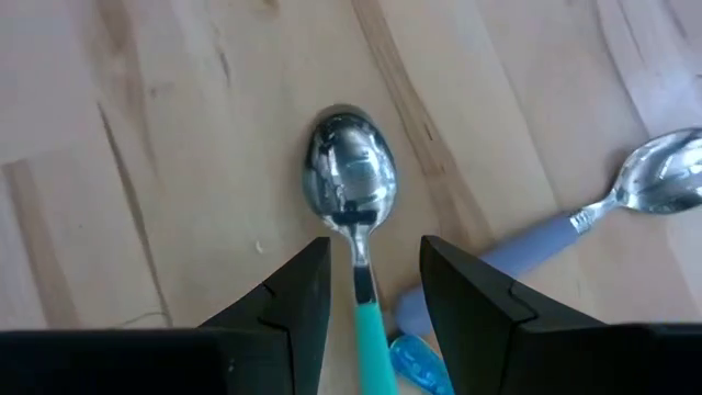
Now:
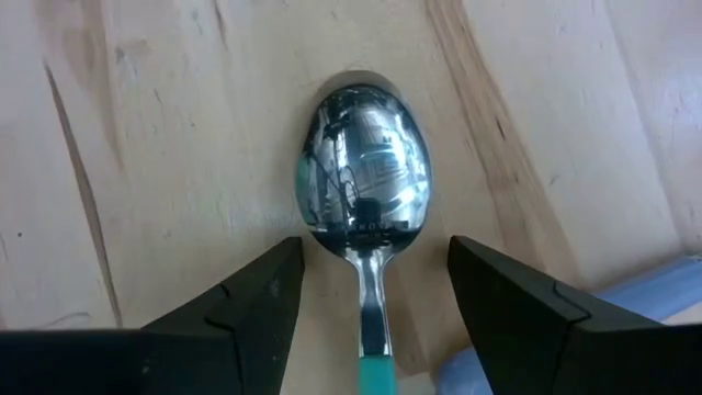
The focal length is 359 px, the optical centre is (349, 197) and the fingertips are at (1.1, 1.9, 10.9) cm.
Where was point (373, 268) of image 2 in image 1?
[359, 239]
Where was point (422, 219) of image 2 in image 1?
[391, 207]
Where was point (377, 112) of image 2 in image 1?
[357, 133]
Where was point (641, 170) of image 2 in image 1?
[527, 159]
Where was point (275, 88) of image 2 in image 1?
[273, 116]
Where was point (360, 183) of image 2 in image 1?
[347, 185]
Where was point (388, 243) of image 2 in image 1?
[370, 222]
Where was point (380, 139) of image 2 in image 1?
[359, 153]
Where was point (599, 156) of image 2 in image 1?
[498, 150]
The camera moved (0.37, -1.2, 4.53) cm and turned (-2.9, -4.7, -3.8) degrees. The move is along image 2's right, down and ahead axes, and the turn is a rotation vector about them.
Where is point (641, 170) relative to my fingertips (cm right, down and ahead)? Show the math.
Match in image 1: (527, 159)
Lens distortion: small
With the camera's turn undone = (527, 159) rotated by (2.9, 4.7, 3.8) degrees = (569, 152)
Parallax in x = 569 - 641 = -72 px
Pixels from centre = 569 - 349 = 220 px
Depth = (focal length · move right - pixels from centre · move ahead) / parallax = (359 · 0.37 - 220 · 4.53) / (-72) = (132.83 - 996.6) / (-72) = -863.77 / (-72) = 12.0 cm
Right of the camera = (x - centre x) · depth / focal length = (641 - 349) · 12.0 / 359 = 9.8 cm
Down from the camera = (y - centre y) · depth / focal length = (170 - 197) · 12.0 / 359 = -0.9 cm
From the fingertips = (right, down, depth) - fingertips = (9.8, -0.9, 12.0) - (1.1, 1.9, 10.9) = (8.7, -2.8, 1.1) cm
Would closing now pinch that exact spot? no
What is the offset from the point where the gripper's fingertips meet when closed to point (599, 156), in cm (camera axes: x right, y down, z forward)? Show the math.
Match in image 1: (498, 150)
Lens distortion: small
With the camera's turn undone = (498, 150) rotated by (2.9, 4.7, 3.8) degrees = (539, 141)
Parallax in x = 539 - 599 = -60 px
Pixels from centre = 539 - 349 = 190 px
Depth = (focal length · move right - pixels from centre · move ahead) / parallax = (359 · 0.37 - 190 · 4.53) / (-60) = (132.83 - 860.7) / (-60) = -727.87 / (-60) = 12.1 cm
Right of the camera ≈ 8.6 cm
Down from the camera ≈ -1.4 cm
From the fingertips = (right, down, depth) - fingertips = (8.6, -1.4, 12.1) - (1.1, 1.9, 10.9) = (7.5, -3.3, 1.2) cm
Would closing now pinch that exact spot? no
